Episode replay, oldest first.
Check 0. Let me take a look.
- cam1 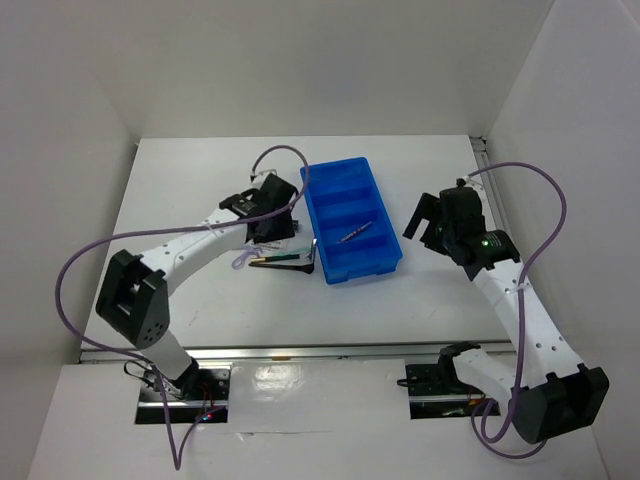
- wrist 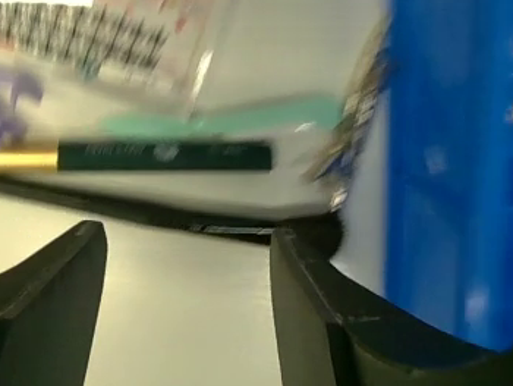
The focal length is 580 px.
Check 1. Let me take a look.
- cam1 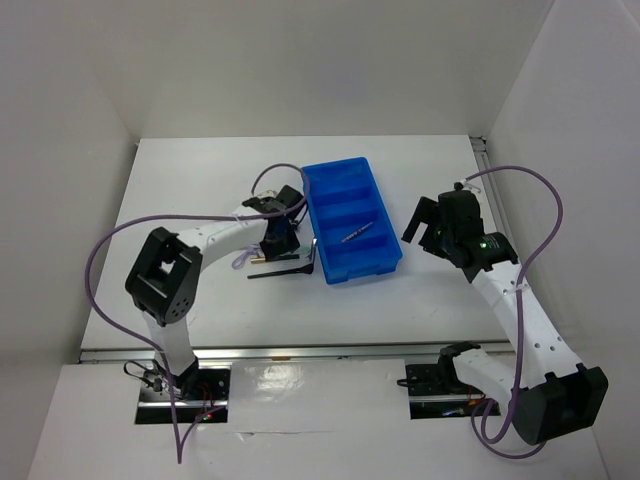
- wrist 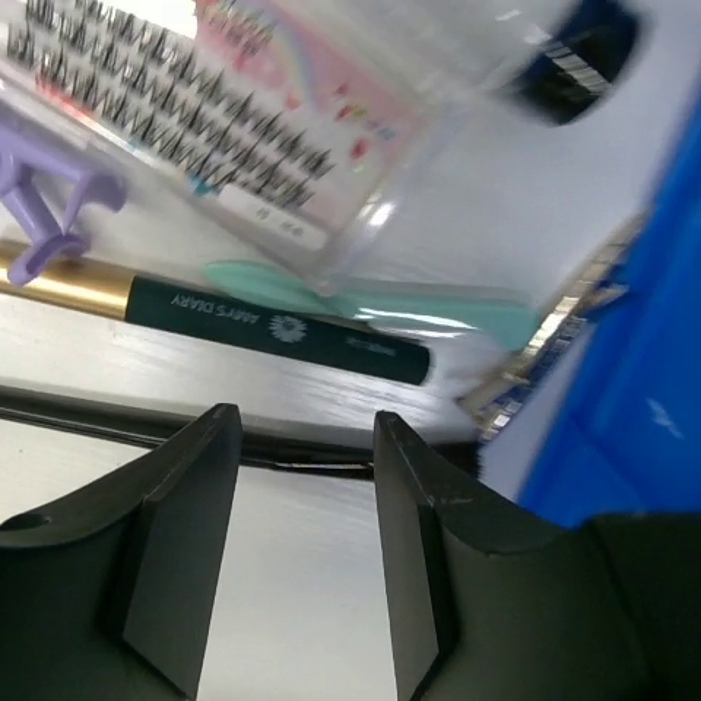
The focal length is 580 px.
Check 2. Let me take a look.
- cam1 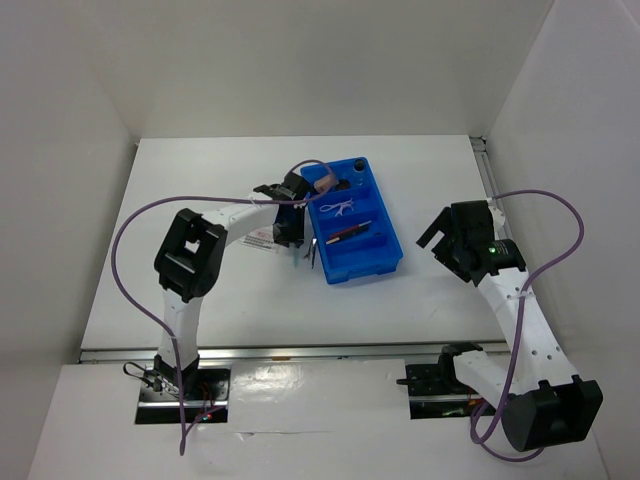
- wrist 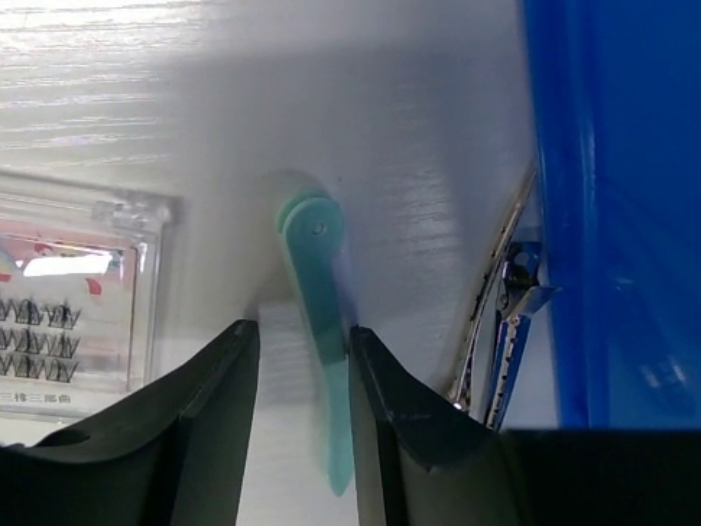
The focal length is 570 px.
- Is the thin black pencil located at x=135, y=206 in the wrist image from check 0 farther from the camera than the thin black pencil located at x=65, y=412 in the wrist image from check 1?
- yes
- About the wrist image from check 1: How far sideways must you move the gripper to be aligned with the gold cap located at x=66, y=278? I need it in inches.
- left 2.6 inches
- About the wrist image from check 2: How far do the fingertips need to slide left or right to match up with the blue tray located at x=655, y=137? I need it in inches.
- right 3.2 inches
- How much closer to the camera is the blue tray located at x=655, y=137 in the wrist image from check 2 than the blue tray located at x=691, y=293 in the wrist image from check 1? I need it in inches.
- 1.1 inches
